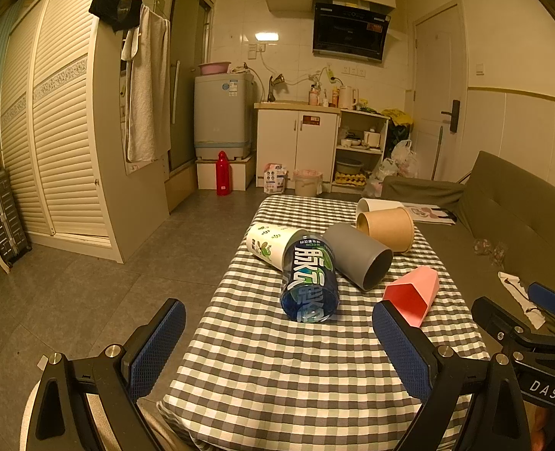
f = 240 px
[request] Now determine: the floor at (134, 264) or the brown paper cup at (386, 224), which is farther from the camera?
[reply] The floor.
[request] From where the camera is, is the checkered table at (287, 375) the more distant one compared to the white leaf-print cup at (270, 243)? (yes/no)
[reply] No.
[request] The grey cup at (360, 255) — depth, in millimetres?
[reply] Approximately 305 millimetres.
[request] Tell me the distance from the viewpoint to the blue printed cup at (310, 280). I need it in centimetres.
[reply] Approximately 24.3 centimetres.
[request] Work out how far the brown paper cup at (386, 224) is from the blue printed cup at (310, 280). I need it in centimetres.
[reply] Approximately 21.1 centimetres.
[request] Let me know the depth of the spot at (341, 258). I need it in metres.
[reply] Approximately 0.328 metres.
